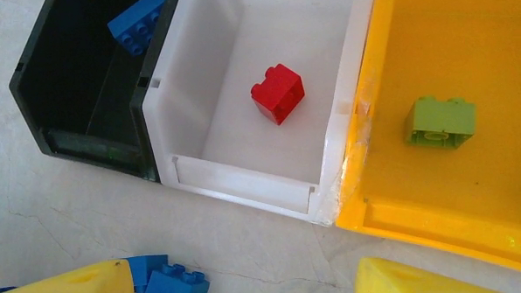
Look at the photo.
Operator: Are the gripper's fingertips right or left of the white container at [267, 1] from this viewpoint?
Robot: left
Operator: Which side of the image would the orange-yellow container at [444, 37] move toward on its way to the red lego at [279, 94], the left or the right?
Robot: left
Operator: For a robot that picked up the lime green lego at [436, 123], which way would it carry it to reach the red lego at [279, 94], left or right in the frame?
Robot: left
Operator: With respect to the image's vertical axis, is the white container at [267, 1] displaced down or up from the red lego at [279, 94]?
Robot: up
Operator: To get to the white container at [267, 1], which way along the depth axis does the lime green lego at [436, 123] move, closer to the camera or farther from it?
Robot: farther
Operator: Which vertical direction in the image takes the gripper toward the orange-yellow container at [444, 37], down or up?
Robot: up
